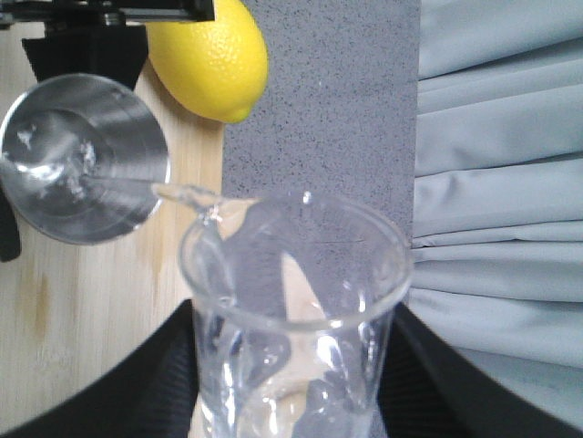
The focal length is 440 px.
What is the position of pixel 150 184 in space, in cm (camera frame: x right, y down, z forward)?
(-4.3, -0.7, 13.3)

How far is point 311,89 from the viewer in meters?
0.419

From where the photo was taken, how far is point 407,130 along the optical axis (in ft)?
1.814

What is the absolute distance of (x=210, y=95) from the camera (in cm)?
24.8

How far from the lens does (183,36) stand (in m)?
0.237

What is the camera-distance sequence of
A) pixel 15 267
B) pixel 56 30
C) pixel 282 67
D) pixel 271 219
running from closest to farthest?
pixel 271 219 → pixel 56 30 → pixel 15 267 → pixel 282 67

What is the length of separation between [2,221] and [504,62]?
1.762 ft

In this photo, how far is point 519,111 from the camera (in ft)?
1.579

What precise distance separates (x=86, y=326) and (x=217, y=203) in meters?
0.102

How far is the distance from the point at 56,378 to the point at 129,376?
19.7 cm

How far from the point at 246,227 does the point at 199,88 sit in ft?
0.536

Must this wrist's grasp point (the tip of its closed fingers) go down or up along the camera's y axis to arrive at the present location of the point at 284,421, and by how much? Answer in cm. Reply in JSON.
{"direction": "down", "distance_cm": 2.1}

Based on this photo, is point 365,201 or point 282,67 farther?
point 365,201

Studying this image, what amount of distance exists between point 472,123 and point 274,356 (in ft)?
1.605

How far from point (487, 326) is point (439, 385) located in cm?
47.6

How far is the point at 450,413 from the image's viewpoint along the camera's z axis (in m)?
0.067

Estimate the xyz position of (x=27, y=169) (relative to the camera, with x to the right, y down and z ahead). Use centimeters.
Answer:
(-6.9, -1.0, 11.6)

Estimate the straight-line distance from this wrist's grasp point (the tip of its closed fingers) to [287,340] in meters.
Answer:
0.027

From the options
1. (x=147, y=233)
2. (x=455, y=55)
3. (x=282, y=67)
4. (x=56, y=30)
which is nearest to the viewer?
(x=56, y=30)

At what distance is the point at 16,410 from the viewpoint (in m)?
0.226

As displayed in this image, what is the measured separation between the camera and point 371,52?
0.491 m

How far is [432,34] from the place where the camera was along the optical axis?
56.5 centimetres

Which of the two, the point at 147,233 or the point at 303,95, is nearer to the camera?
the point at 147,233

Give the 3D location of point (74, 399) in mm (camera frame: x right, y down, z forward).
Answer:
(-36, 31, 74)

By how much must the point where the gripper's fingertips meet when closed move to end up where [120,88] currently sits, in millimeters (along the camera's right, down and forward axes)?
(-50, -66, 9)

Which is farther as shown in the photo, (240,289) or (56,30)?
(56,30)

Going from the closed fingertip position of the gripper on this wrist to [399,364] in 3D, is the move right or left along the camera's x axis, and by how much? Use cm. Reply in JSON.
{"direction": "right", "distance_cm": 2.1}
